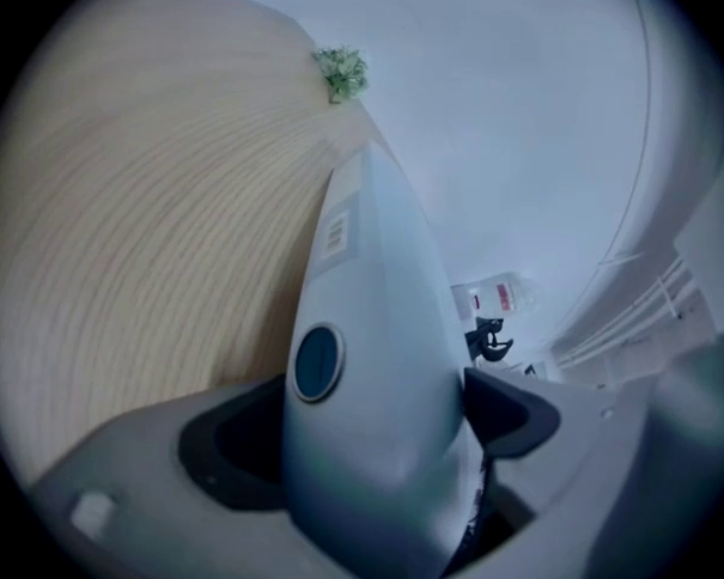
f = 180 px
Which one is more in the foreground, point (409, 146) or point (424, 188)?
point (409, 146)
depth from camera for point (383, 132)
[inches] Roughly is fine.
22 inches
please estimate depth for point (493, 312)
[inches] Roughly is fine.
64 inches
Can you estimate how far point (409, 146) is from point (487, 315) in inches? Roughly is fine.
71 inches
